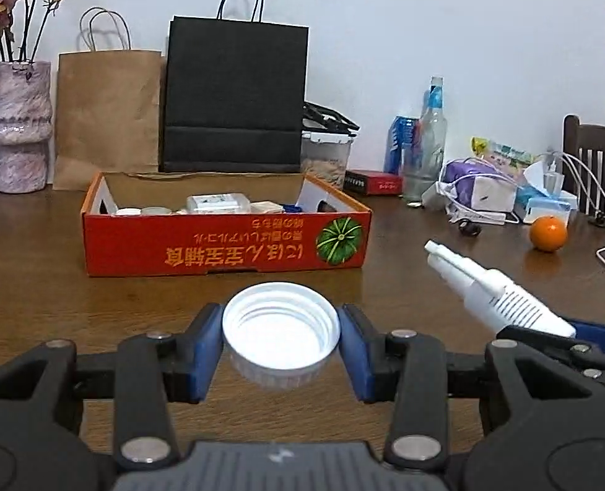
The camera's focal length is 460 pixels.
Give me the depth of the spot at pixel (x=134, y=138). No need to be exact. Spell it out.
Seventy-nine centimetres.
Now find how far the spot at pixel (x=472, y=105) is from the spot at pixel (x=82, y=333). No need to be exact. Spell it out.
One hundred three centimetres.
Using depth, how far is the spot at pixel (x=493, y=146) from the spot at pixel (x=134, y=138)? No need to be exact. Spell it out.
Eighty-three centimetres.
Which of the two, the spot at pixel (x=472, y=105) or the spot at pixel (x=280, y=382), is further from the camera?
The spot at pixel (x=472, y=105).
distance camera the spot at pixel (x=533, y=7)
No need to be exact. Spell it out.
One hundred three centimetres.
